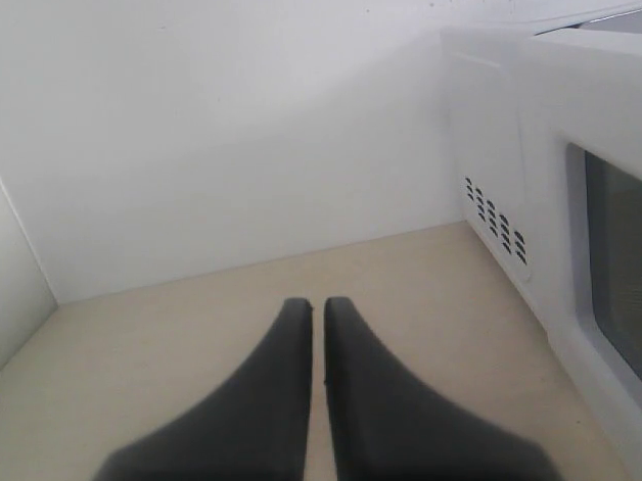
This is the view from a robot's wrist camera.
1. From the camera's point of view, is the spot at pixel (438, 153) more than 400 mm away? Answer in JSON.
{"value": true}
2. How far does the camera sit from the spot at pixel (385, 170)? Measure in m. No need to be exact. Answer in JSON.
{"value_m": 0.63}
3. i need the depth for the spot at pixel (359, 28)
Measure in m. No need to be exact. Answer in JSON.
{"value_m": 0.55}
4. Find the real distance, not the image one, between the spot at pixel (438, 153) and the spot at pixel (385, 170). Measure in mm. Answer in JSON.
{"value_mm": 67}
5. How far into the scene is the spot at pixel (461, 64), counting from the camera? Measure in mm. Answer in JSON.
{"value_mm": 495}
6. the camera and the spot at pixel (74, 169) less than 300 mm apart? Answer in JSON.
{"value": false}
